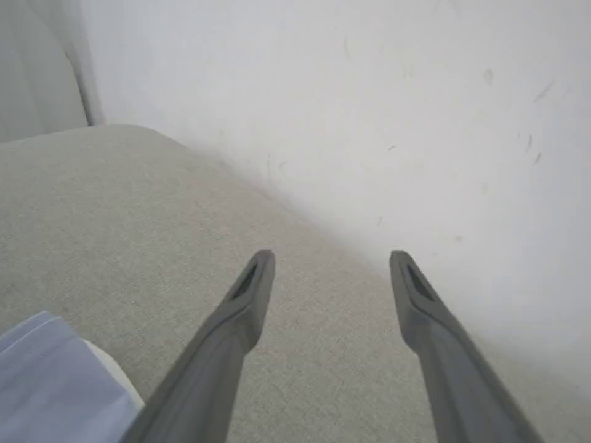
Q: For the garment at pixel [34, 382] and the spot at pixel [377, 82], whose distance to the camera is larger?
A: spot at pixel [377, 82]
Q: Which is nearer to the camera, would you say: the spot at pixel [375, 56] or the spot at pixel [293, 69]?
A: spot at pixel [375, 56]
Q: Distance from the spot at pixel [375, 56] to the garment at pixel [34, 382] (mm)?
A: 460
Q: Compare the depth of the spot at pixel [549, 403] and the spot at pixel [358, 157]; which is closer to the camera?
A: spot at pixel [549, 403]
Q: what depth is the spot at pixel [505, 274] at
(Unit: mm)
A: 399
